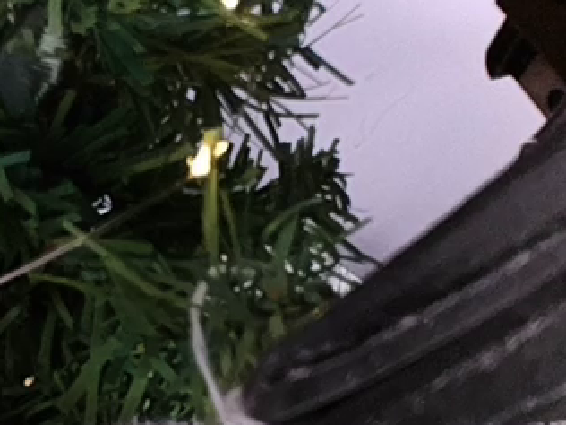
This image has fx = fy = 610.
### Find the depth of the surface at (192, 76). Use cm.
10.3 cm

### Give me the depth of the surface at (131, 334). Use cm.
8.6 cm

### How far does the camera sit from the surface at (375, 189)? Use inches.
29.9 in

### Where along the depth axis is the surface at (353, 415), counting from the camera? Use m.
0.042 m

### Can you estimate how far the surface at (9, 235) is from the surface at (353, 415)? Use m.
0.080 m

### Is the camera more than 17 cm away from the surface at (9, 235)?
No

